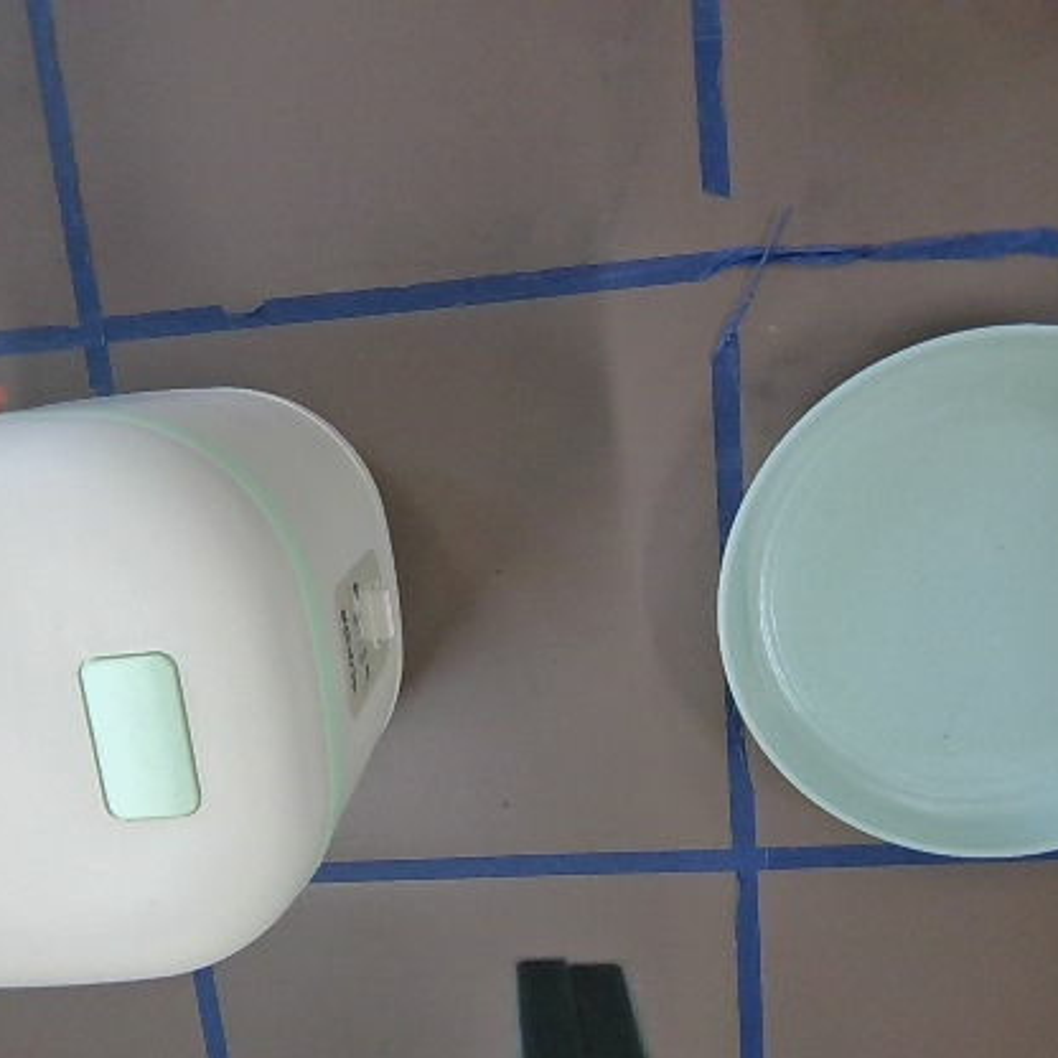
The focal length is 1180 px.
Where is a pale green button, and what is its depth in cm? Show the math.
Location: (133, 693)
Edges: (125, 657), (155, 817)
Size in the image = √((155 − 125)² + (817 − 657)²) = 163 px
True size ≈ 4.3 cm
Depth = focal length × true size / size in the image = 1180 × 4.3 / 163 = 31.1 cm
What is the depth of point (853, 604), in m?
0.44
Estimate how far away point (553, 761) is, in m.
0.49
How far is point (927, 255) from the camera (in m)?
0.42
